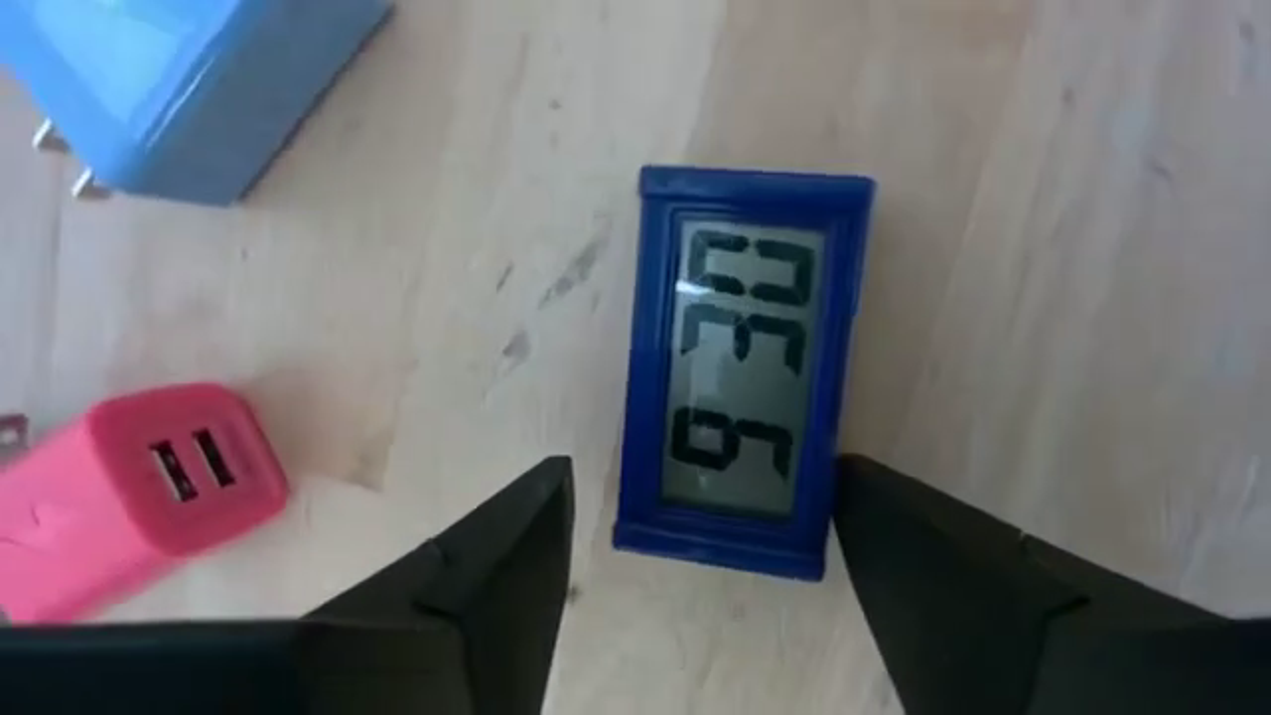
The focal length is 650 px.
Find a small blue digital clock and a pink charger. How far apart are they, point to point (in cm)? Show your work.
Small blue digital clock: pixel (745, 368), depth ≈ 9.7 cm
Pink charger: pixel (138, 527), depth ≈ 10.9 cm
Difference in the image plane ≈ 10.6 cm
Depth difference = 10.9 - 9.7 = 1.2 cm
Total distance = √(difference in the image plane² + depth difference²) = √(10.6² + 1.2²) = 10.7 cm
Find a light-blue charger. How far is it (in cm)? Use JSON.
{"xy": [199, 80], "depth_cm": 10.8}
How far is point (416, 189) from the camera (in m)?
0.128
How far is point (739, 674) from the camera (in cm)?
12.2
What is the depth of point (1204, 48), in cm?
9.6
